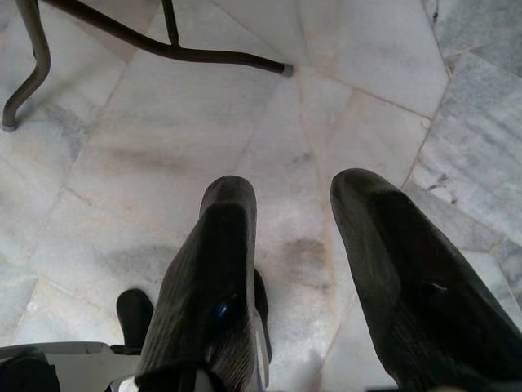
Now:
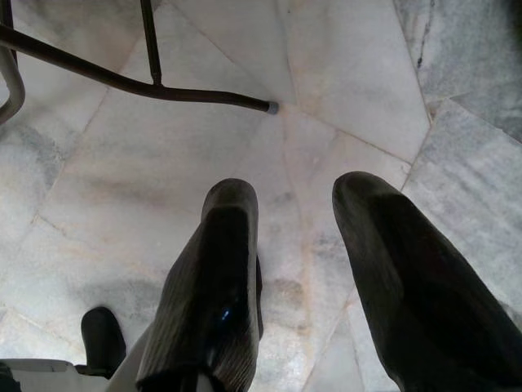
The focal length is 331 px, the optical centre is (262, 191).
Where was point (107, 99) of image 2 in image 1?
[126, 73]
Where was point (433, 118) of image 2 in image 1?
[452, 71]
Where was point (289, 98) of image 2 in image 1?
[303, 60]
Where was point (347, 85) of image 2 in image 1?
[361, 44]
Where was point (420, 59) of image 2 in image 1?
[436, 13]
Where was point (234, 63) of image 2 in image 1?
[248, 30]
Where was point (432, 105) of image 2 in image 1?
[450, 59]
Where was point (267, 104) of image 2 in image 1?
[282, 66]
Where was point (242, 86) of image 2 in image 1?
[257, 52]
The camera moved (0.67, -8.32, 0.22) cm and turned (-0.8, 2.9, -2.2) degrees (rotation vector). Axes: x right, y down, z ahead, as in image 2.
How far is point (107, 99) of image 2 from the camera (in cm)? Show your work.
Match in image 1: (126, 73)
Lens distortion: small
With the camera's turn undone = (126, 73) rotated by (0.8, -2.9, 2.2) degrees = (110, 59)
Disparity in y = 59 - 99 = -40 px
Pixels from centre = 59 - 191 = -132 px
Depth = (focal length * move down - pixels from centre * move ahead) / disparity = (331 * (-8.32) - (-132) * 0.22) / (-40) = (-2753.92 - (-29.04)) / (-40) = -2724.88 / (-40) = 68.1 cm
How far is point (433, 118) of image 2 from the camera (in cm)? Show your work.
Match in image 1: (452, 71)
Lens distortion: small
With the camera's turn undone = (452, 71) rotated by (0.8, -2.9, 2.2) degrees = (436, 76)
Disparity in y = 76 - 118 = -42 px
Pixels from centre = 76 - 191 = -115 px
Depth = (focal length * move down - pixels from centre * move ahead) / disparity = (331 * (-8.32) - (-115) * 0.22) / (-42) = (-2753.92 - (-25.3)) / (-42) = -2728.62 / (-42) = 65.0 cm
